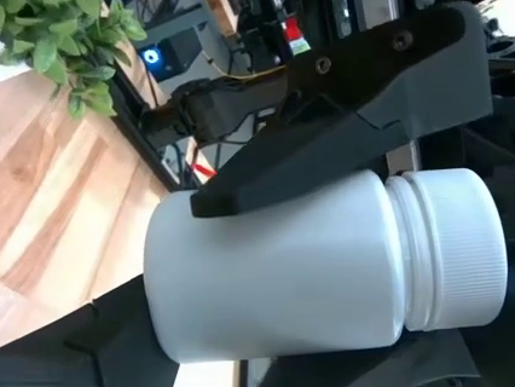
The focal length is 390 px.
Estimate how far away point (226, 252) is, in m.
0.07
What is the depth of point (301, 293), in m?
0.07
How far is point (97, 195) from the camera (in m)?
0.46
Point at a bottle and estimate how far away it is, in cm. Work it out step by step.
Position in the image: (365, 260)
Opposite edges: (145, 285), (503, 244)
Apparent size = √((503 − 145)² + (285 − 244)²) = 360 px
Actual size ≈ 6.8 cm
Depth = focal length × actual size / apparent size = 390 × 6.8 / 360 = 7.4 cm
